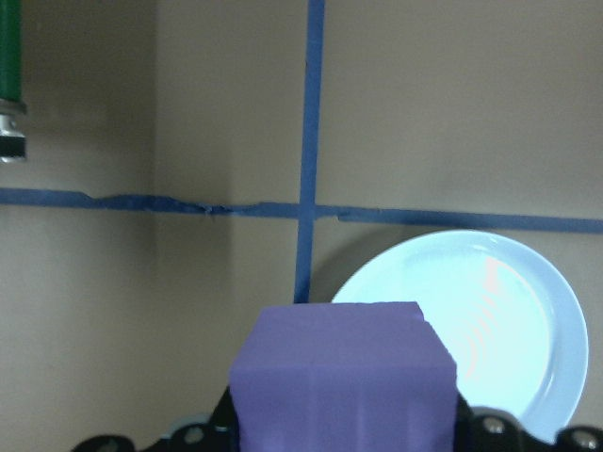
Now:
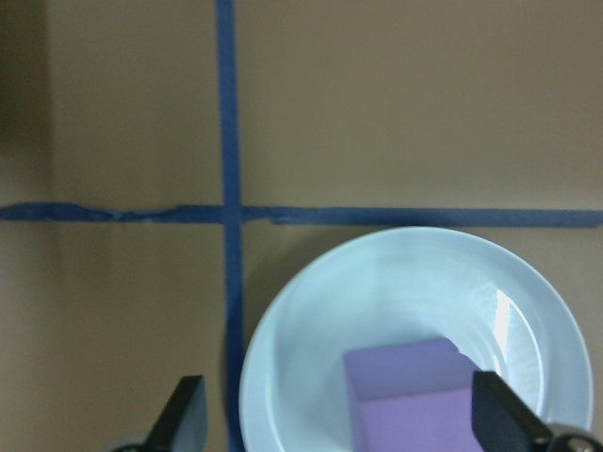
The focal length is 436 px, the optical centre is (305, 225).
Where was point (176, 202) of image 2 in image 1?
[259, 199]
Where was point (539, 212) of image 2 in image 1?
[561, 220]
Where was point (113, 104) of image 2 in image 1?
[209, 110]
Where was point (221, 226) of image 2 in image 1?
[296, 221]
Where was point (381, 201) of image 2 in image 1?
[432, 205]
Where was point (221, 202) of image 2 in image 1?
[298, 201]
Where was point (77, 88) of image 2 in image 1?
[178, 95]
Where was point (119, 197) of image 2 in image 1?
[210, 192]
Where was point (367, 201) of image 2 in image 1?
[421, 205]
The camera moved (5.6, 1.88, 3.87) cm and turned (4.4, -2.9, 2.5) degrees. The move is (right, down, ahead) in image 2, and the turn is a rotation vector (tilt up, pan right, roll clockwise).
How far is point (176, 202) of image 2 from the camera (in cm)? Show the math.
Same point in image 1: (259, 199)
Lens distortion: small
Without the rotation = (259, 199) rotated by (-4.4, 2.9, -2.5) degrees = (281, 234)
Parallax in x = 281 - 176 = 105 px
Pixels from centre = 281 - 305 = -24 px
Depth = (focal length * move right - pixels from centre * move ahead) / parallax = (436 * 5.6 - (-24) * 3.87) / 105 = (2441.6 - (-92.88)) / 105 = 2534.48 / 105 = 24.1 cm
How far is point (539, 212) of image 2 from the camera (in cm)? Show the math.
Same point in image 1: (561, 220)
Lens distortion: small
Without the rotation = (561, 220) rotated by (-4.4, 2.9, -2.5) degrees = (592, 242)
Parallax in x = 592 - 539 = 53 px
Pixels from centre = 592 - 305 = 287 px
Depth = (focal length * move right - pixels from centre * move ahead) / parallax = (436 * 5.6 - 287 * 3.87) / 53 = (2441.6 - 1110.69) / 53 = 1330.91 / 53 = 25.1 cm
